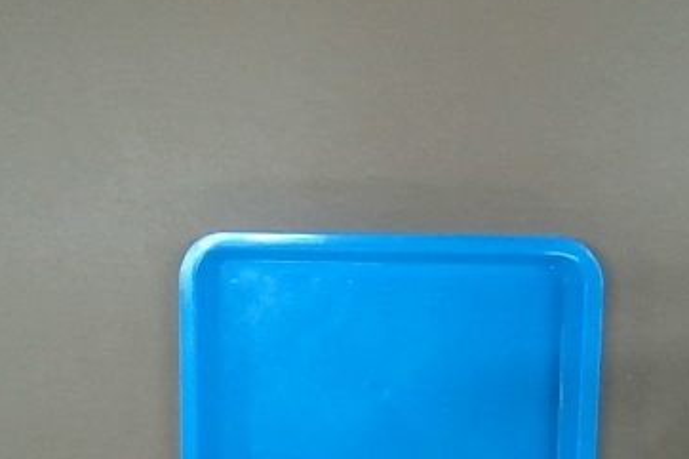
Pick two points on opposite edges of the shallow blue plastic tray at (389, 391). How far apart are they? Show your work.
Physical size ~ 33.4 cm
Edges: (181, 395), (596, 402)
Size in the image = sqrt((596 - 181)**2 + (402 - 395)**2) = 415 px
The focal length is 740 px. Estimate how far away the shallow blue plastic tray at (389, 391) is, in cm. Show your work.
Distance from the camera = focal length * physical size / size in the image = 740 * 33.4 / 415 = 59.6 cm
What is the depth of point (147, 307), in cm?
62.7
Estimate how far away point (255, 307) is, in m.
0.618
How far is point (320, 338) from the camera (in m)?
0.616
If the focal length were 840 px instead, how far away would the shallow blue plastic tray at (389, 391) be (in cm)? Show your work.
Distance from the camera = focal length * physical size / size in the image = 840 * 33.4 / 415 = 67.6 cm
